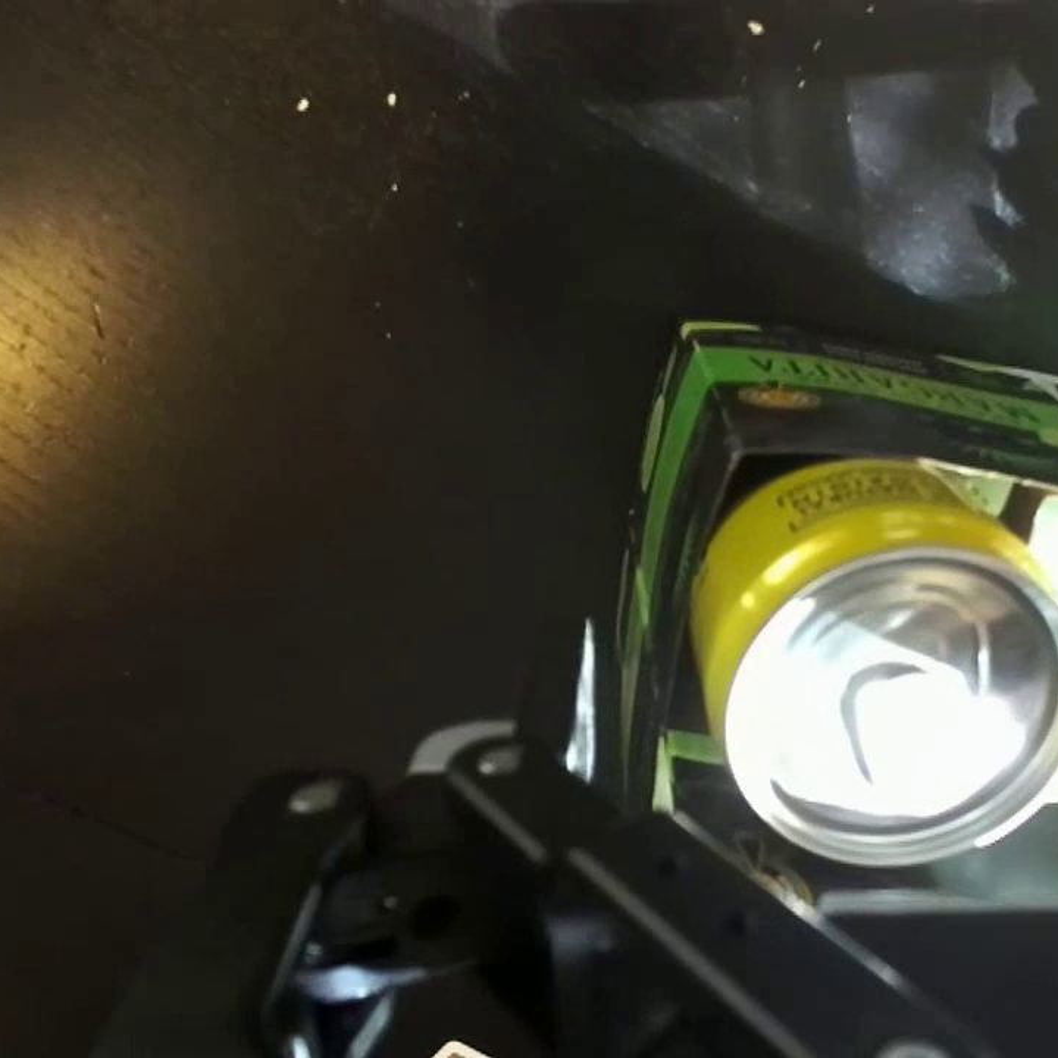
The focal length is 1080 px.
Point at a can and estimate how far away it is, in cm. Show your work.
Pixel: (883, 637)
Edge pixels: (822, 463), (948, 853)
Span in the image = sqrt((948 - 822)^2 + (853 - 463)^2) = 410 px
Physical span ≈ 6.3 cm
Depth = focal length * physical span / span in the image = 1080 * 6.3 / 410 = 16.6 cm
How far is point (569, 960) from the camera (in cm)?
9.8
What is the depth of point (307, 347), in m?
0.28
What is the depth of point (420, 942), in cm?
11.4
